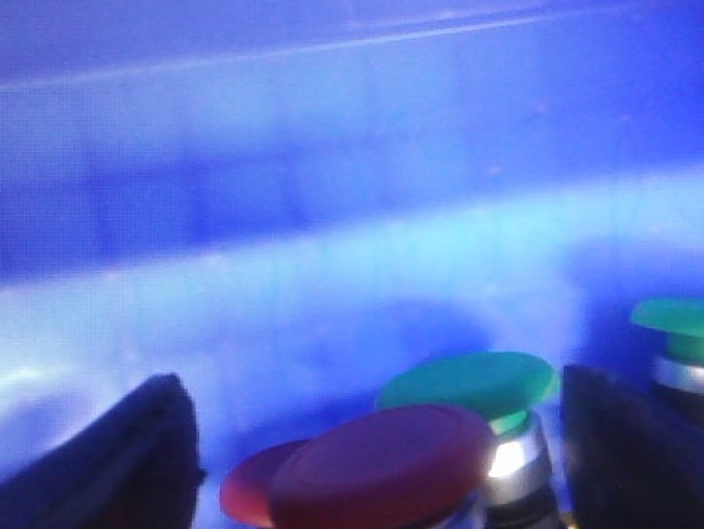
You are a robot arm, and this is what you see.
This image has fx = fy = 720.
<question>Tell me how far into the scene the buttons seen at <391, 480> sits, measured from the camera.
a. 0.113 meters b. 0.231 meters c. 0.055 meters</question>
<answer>a</answer>
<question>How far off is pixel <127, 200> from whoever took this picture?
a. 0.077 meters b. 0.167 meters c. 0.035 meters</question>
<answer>b</answer>
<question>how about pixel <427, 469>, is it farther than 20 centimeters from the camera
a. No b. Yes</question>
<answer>a</answer>
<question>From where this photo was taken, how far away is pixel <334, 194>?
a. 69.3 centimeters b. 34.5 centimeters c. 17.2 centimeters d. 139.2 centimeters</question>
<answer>c</answer>
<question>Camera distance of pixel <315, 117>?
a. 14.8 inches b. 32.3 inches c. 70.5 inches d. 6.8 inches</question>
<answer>d</answer>
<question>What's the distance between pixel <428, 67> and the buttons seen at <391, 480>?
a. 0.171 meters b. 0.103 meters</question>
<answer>b</answer>
